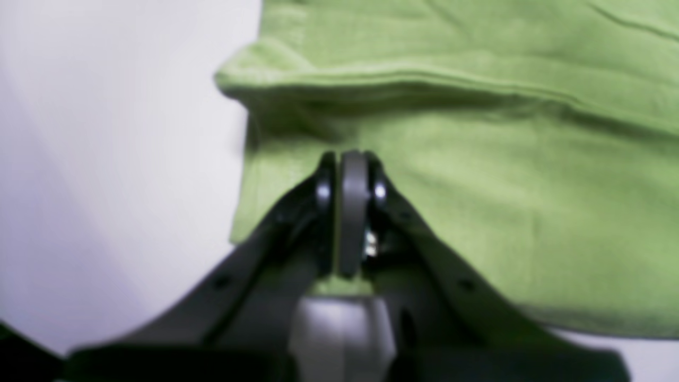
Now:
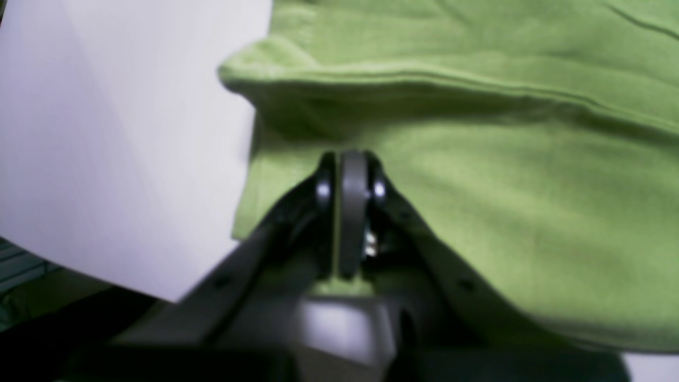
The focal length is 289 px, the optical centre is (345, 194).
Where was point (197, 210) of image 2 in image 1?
hidden
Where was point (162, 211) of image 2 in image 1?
hidden
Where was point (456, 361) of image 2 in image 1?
on the gripper
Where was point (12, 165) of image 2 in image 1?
[14, 283]
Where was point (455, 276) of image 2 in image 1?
on the gripper
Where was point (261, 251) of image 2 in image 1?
on the gripper
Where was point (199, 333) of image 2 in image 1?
on the gripper
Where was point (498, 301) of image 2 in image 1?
on the gripper
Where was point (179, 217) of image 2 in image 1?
hidden
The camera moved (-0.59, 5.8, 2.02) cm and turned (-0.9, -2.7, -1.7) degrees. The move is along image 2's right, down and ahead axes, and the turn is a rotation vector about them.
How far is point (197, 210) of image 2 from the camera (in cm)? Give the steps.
Match in image 1: hidden, so can't triangulate
Estimated depth ≈ 13.7 cm
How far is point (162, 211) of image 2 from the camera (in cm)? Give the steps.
Match in image 1: hidden, so can't triangulate
Estimated depth ≈ 13.9 cm
